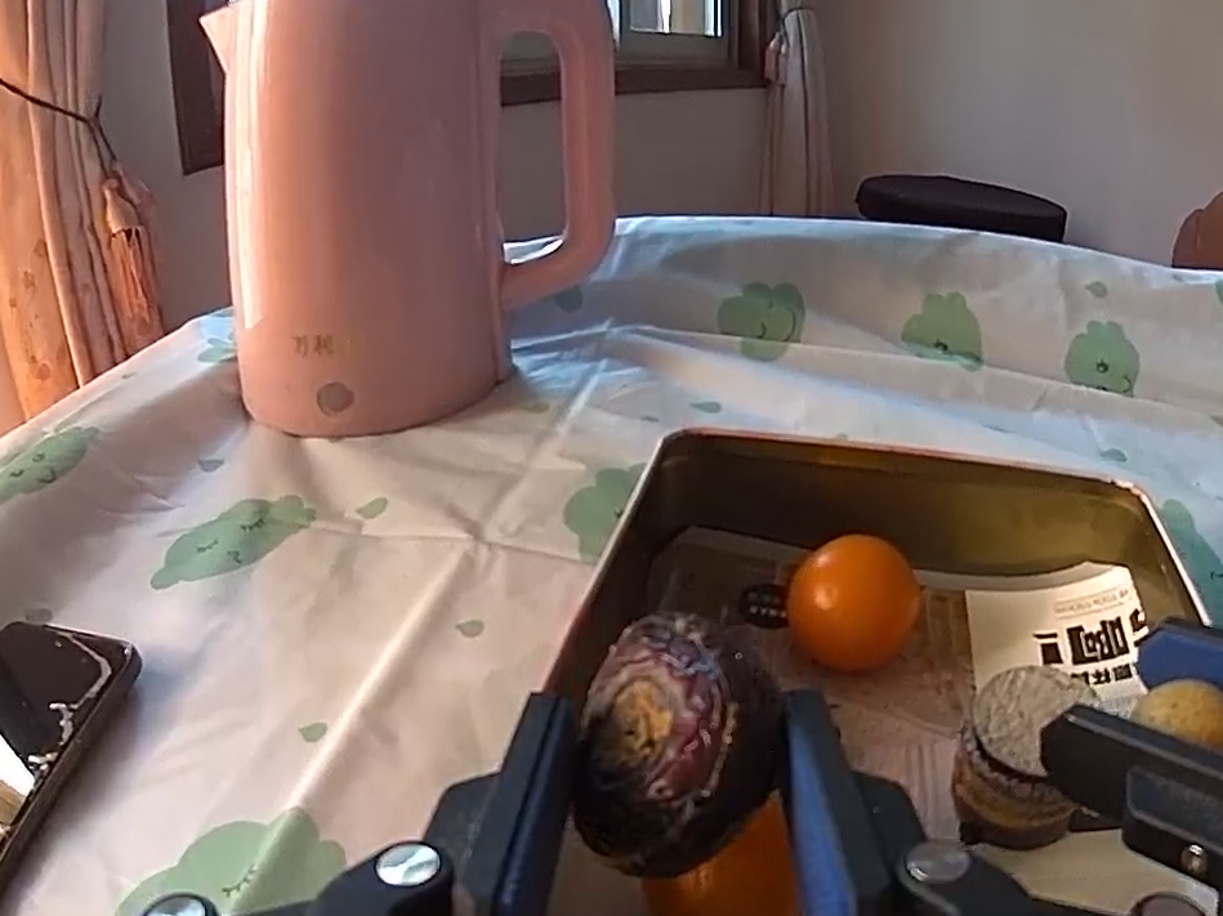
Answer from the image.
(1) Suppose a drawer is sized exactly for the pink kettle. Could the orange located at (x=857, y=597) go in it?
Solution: Yes.
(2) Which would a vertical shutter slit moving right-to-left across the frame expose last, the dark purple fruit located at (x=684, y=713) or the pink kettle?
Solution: The pink kettle.
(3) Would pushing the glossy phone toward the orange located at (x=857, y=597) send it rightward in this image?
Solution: Yes.
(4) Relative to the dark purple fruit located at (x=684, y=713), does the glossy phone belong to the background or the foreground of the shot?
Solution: The background.
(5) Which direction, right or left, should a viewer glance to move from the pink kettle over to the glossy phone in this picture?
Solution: Left.
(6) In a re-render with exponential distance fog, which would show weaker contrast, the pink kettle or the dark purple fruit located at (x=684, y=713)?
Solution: The pink kettle.
